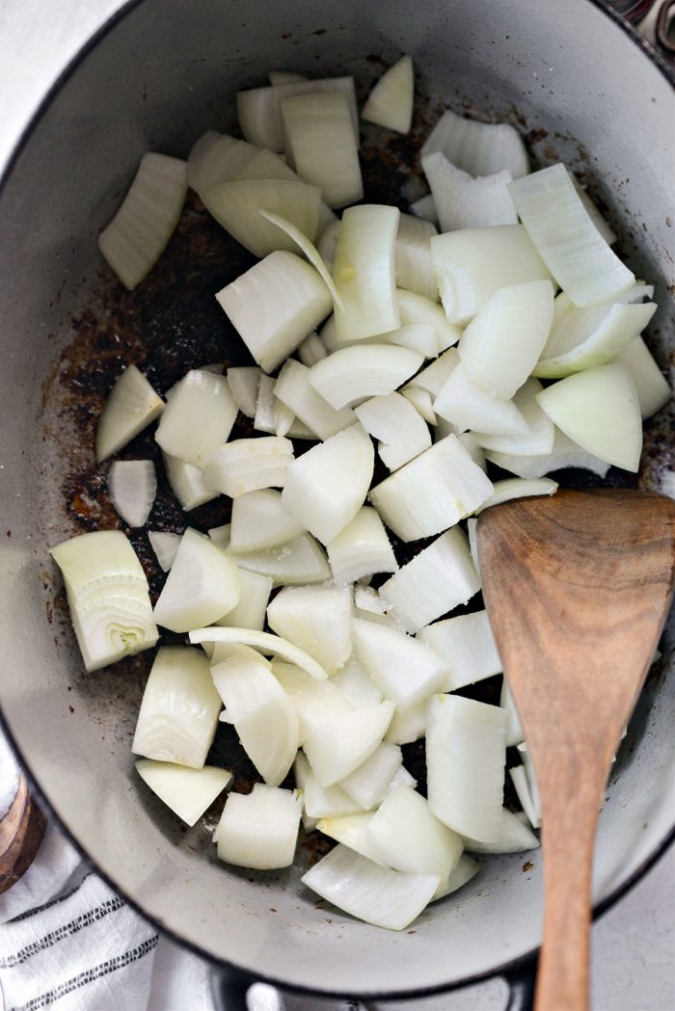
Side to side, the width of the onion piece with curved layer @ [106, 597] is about 25mm.
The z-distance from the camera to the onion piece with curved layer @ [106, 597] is 425mm.
